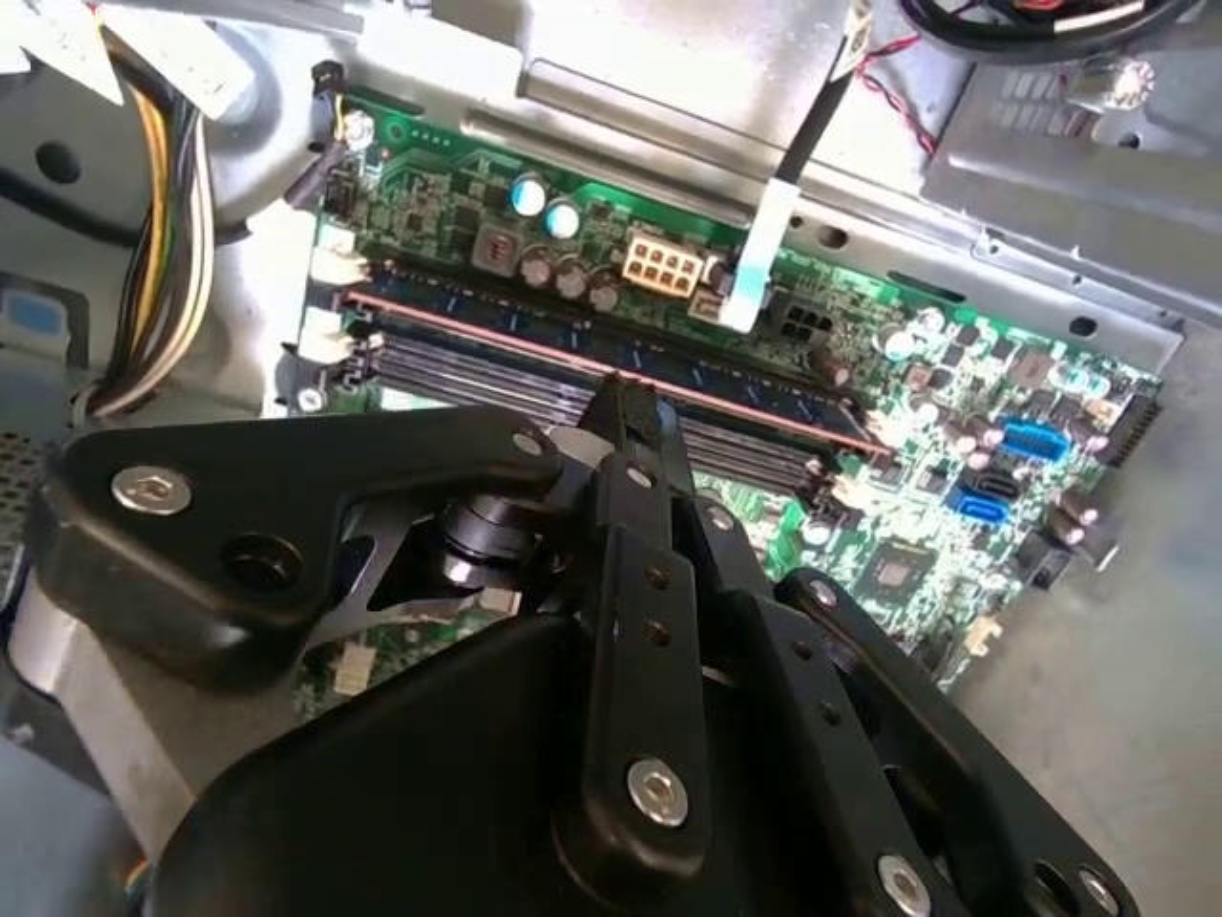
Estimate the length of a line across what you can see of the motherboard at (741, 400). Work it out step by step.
Real size ≈ 24.7 cm
Opposite edges: (320, 228), (1113, 552)
Size in pixels = sqrt((1113 - 320)^2 + (552 - 228)^2) = 857 px
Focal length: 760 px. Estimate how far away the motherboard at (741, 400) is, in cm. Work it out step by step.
Distance = focal length * real size / size in pixels = 760 * 24.7 / 857 = 21.9 cm
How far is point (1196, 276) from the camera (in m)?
0.12
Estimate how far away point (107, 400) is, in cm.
19.2
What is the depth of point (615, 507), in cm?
11.0
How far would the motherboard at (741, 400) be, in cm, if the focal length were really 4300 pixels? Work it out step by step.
Distance = focal length * real size / size in pixels = 4300 * 24.7 / 857 = 123.9 cm
